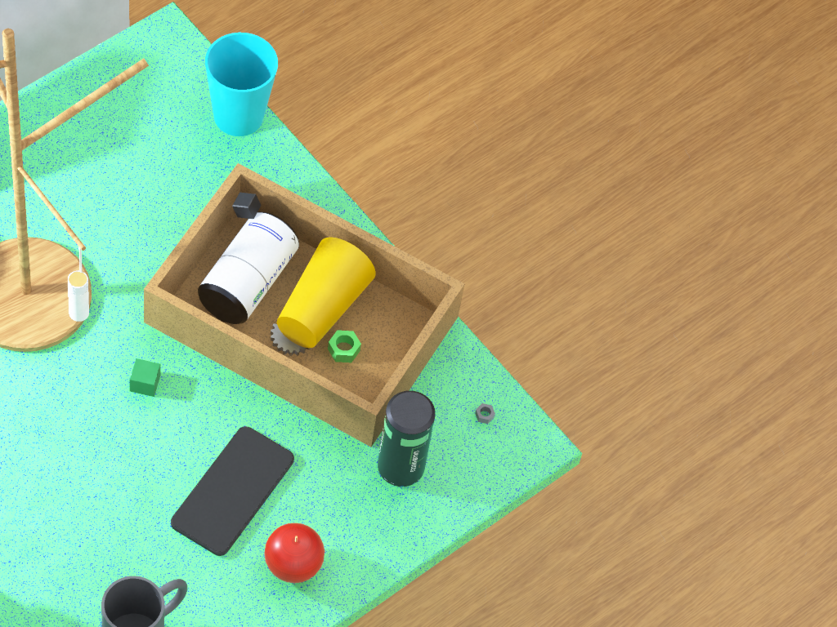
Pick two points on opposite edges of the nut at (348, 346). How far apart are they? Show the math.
Actual size ~ 3.6 cm
Edge pixels: (328, 345), (360, 347)
Size in pixels = sqrt((360 - 328)**2 + (347 - 345)**2) = 32 px
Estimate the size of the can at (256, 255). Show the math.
Actual size ~ 13.3 cm
Edge pixels: (214, 314), (283, 220)
Size in pixels = sqrt((283 - 214)**2 + (314 - 220)**2) = 117 px
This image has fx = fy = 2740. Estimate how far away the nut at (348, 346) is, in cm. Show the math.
Depth = focal length * actual size / size in pixels = 2740 * 3.6 / 32 = 308.2 cm
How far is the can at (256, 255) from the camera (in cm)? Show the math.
Depth = focal length * actual size / size in pixels = 2740 * 13.3 / 117 = 311.5 cm
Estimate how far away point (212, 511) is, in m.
2.993
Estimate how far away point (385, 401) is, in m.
3.005
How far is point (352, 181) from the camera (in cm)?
417.5
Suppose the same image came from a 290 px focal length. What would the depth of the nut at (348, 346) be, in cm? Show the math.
Depth = focal length * actual size / size in pixels = 290 * 3.6 / 32 = 32.6 cm
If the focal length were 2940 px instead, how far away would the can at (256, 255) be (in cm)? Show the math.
Depth = focal length * actual size / size in pixels = 2940 * 13.3 / 117 = 334.2 cm
